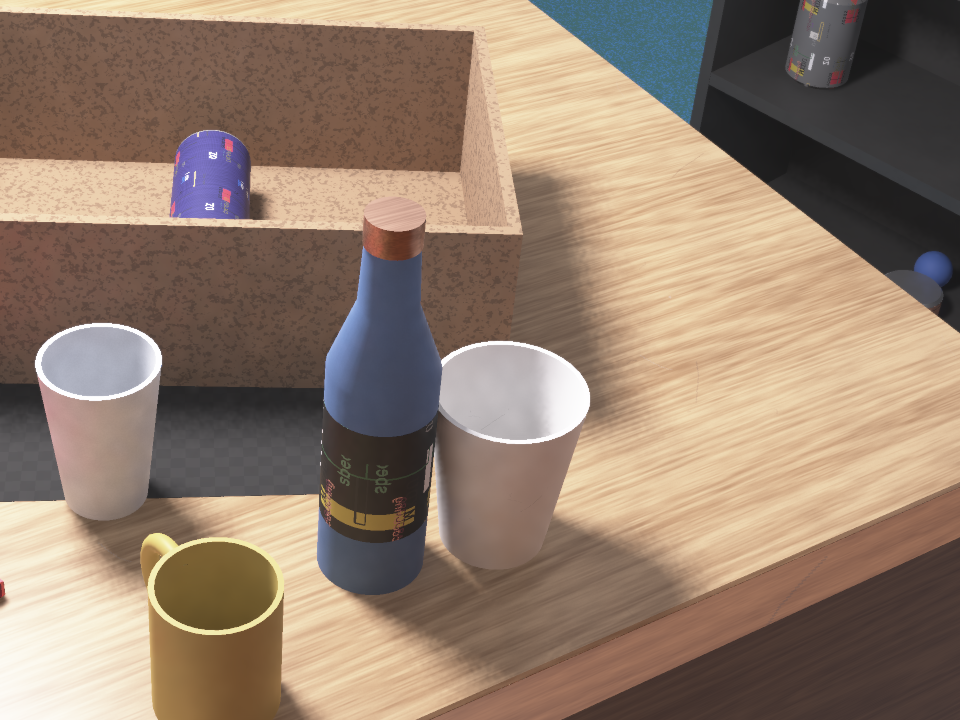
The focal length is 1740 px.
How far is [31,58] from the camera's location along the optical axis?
1206mm

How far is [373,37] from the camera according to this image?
3.999 ft

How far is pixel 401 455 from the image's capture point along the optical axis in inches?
35.16

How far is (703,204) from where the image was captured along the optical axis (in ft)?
4.255

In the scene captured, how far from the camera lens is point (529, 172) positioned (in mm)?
1310

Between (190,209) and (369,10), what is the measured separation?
42.1 cm

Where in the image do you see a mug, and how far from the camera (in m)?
(213,601), 0.887 m

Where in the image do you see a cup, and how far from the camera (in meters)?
(103, 426), 0.926 meters

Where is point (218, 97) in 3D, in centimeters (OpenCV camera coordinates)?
(-18.6, -18.7, 123.8)

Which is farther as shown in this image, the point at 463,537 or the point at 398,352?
the point at 463,537

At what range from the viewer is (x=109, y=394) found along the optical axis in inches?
38.78

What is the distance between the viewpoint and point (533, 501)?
0.941m

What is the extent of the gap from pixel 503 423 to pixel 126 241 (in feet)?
0.796

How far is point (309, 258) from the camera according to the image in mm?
1025

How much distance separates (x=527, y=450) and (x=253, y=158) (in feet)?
1.495

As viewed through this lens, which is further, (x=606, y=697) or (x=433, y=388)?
(x=433, y=388)

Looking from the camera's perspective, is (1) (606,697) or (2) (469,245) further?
(2) (469,245)

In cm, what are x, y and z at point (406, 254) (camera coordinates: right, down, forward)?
(-3.5, -5.1, 83.2)

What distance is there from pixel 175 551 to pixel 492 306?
11.36 inches
